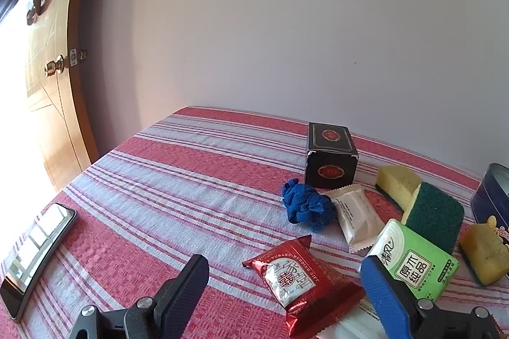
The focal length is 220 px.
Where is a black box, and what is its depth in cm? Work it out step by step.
Position in the image: (332, 153)
Endpoints: (307, 154), (358, 158)
Size in pixels = √((358 − 307)² + (158 − 154)²) = 51 px
Real size ≈ 5.4 cm
Distance from the camera = focal length × real size ÷ size in pixels = 220 × 5.4 ÷ 51 = 23.3 cm
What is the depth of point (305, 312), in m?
0.12
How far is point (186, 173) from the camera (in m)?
0.25
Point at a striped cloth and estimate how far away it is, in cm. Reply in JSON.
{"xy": [194, 184], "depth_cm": 23.9}
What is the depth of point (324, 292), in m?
0.12
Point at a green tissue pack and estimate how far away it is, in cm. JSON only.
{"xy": [414, 261], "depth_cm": 13.3}
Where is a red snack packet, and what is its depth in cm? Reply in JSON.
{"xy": [314, 294], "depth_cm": 12.3}
